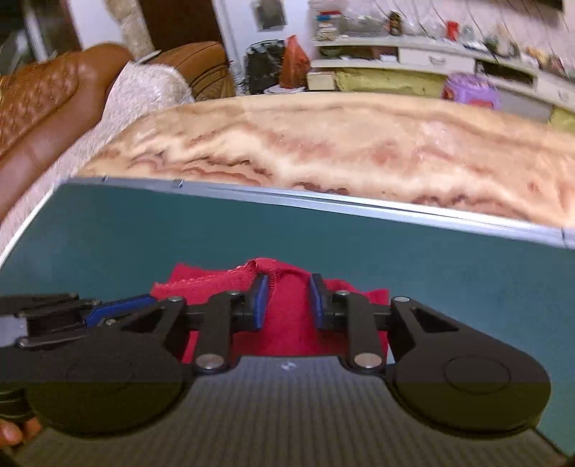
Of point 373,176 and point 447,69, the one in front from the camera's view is point 373,176.
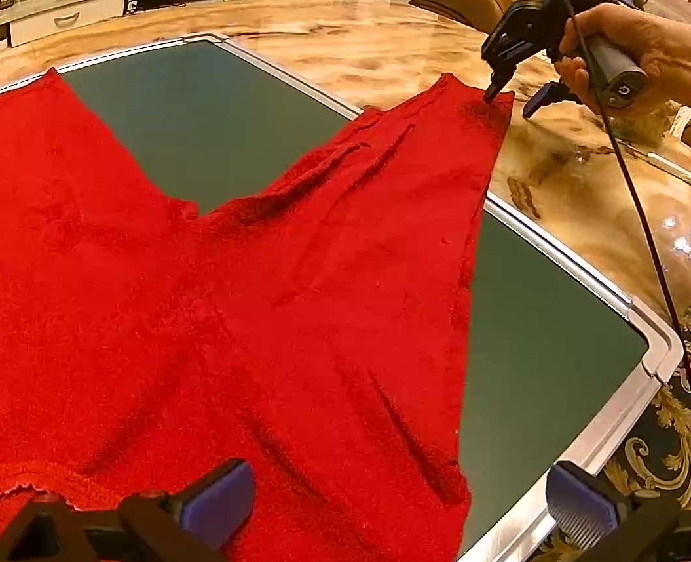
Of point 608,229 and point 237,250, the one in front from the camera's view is point 237,250.
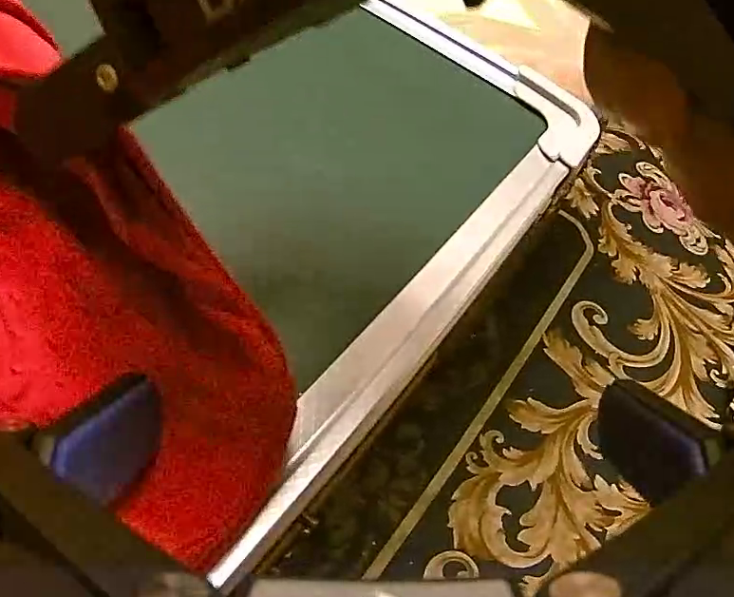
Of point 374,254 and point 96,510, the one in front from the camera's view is point 96,510.
